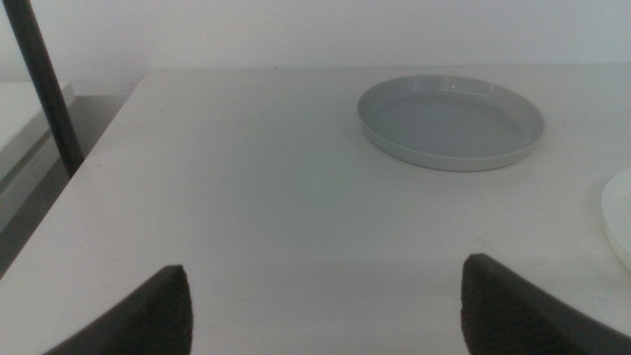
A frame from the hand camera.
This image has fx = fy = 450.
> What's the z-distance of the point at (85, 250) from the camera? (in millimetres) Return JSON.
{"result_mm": 327}
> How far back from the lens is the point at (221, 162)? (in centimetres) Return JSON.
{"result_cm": 42.6}
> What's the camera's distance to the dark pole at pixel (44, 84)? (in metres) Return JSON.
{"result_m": 0.397}
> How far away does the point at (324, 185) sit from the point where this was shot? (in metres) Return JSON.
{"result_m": 0.393}
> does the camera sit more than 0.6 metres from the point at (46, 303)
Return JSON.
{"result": false}
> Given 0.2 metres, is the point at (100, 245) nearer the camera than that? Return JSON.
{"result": false}
